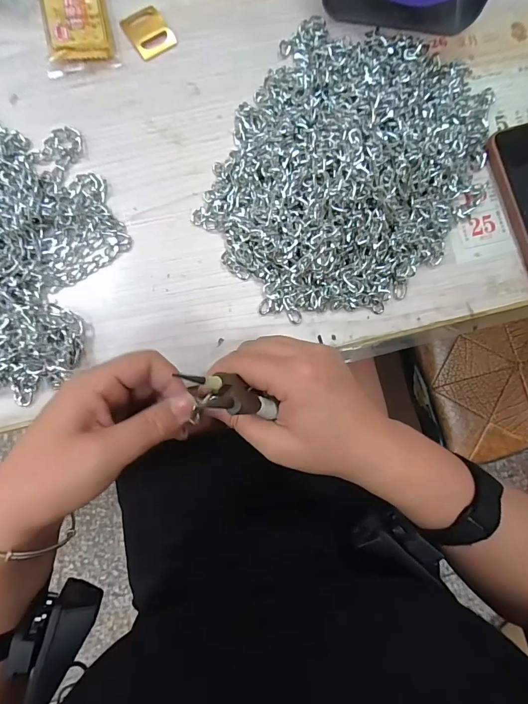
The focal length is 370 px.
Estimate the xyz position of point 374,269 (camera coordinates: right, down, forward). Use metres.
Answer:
(0.098, -0.073, 0.326)

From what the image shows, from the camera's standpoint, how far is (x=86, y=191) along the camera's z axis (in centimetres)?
33.0

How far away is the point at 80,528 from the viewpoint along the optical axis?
1.034 metres

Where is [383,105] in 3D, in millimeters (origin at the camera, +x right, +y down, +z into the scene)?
(98, -203, 303)

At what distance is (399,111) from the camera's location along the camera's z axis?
308 mm

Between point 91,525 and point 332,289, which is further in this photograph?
point 91,525

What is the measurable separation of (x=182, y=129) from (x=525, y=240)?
337 millimetres

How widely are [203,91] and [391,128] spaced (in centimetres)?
18.2

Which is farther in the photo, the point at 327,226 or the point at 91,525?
the point at 91,525

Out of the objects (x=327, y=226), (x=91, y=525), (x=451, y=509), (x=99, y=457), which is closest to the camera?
(x=99, y=457)

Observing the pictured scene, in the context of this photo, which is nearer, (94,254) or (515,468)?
(94,254)

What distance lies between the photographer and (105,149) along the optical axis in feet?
1.114

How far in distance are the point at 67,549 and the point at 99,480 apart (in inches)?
41.78

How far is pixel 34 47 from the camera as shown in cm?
35.2

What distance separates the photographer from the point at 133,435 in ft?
0.710

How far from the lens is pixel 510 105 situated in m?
0.367

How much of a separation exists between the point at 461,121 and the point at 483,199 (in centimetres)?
7.3

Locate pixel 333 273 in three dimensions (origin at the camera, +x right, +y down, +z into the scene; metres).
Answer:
(0.060, -0.068, 0.320)

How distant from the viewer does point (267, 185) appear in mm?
306

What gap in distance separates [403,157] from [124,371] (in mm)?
270

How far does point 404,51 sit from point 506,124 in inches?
4.84

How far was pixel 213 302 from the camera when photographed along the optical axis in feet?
1.110

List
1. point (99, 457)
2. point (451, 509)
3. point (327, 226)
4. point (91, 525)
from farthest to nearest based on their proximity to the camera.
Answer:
point (91, 525), point (327, 226), point (451, 509), point (99, 457)
